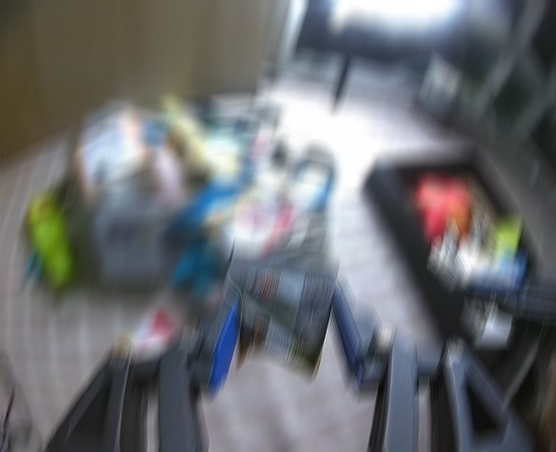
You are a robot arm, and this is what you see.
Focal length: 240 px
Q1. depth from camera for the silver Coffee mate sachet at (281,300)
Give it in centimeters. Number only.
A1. 10.8

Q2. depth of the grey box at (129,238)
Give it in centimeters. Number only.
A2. 18.4

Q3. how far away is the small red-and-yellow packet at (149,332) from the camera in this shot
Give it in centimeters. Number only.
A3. 18.9

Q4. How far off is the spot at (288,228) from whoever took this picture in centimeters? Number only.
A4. 21.7

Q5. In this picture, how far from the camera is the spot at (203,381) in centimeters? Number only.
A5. 6.1

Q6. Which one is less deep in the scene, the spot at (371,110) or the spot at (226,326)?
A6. spot at (226,326)

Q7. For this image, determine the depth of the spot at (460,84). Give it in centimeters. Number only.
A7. 35.3

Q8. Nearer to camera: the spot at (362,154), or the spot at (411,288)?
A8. spot at (411,288)

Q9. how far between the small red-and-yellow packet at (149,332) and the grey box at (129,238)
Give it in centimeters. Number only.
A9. 8.9

